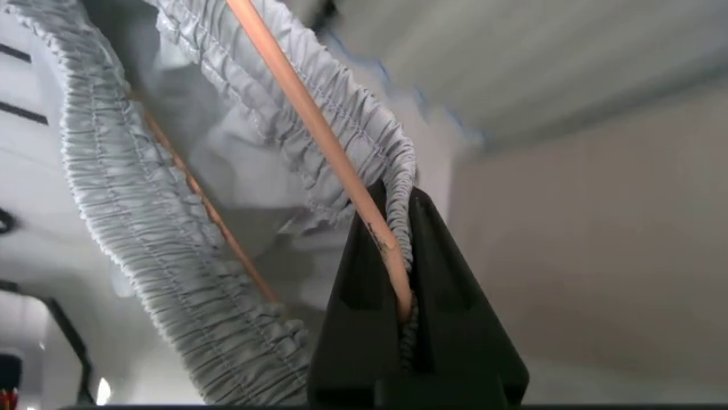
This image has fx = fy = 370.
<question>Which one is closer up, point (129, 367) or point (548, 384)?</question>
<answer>point (129, 367)</answer>
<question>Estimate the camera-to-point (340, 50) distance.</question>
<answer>142.7 centimetres</answer>
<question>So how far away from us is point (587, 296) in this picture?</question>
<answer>106.1 centimetres</answer>
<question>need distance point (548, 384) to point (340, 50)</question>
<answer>134.2 centimetres</answer>
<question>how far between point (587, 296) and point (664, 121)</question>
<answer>55.0 centimetres</answer>
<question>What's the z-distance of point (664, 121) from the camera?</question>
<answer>104.7 centimetres</answer>
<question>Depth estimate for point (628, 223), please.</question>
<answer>103.5 centimetres</answer>
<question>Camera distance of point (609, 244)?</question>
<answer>105.9 centimetres</answer>
